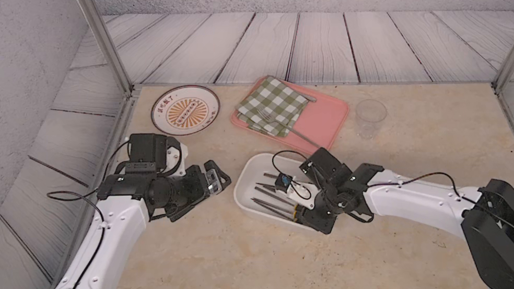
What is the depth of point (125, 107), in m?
1.238
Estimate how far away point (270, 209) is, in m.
0.959
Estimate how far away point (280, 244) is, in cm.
90.9
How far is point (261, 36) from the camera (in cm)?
113.5
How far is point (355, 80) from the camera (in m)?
1.269
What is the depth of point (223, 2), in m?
1.056
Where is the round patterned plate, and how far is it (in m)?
(179, 110), 1.174 m
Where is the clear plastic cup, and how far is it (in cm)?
(369, 113), 111.8 cm
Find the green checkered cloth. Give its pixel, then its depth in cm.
(272, 106), 115.7 cm
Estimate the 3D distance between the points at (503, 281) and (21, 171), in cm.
86.1
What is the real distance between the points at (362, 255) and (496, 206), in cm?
41.9
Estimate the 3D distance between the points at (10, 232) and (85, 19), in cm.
55.7
